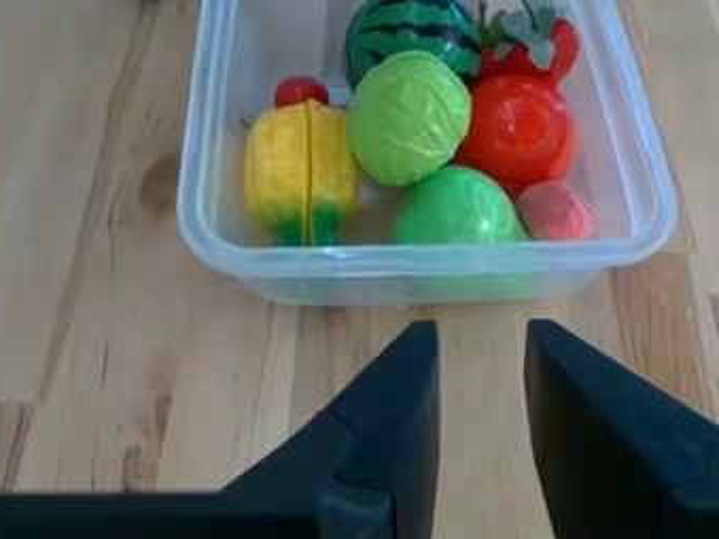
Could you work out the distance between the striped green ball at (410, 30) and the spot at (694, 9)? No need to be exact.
21 centimetres.
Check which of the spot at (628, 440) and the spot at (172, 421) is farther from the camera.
The spot at (172, 421).
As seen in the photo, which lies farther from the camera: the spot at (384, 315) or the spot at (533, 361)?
The spot at (384, 315).
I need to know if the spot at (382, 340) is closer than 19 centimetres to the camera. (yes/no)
No.
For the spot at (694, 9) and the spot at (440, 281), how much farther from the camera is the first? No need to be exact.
13 centimetres.
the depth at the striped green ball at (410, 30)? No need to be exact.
29 centimetres.
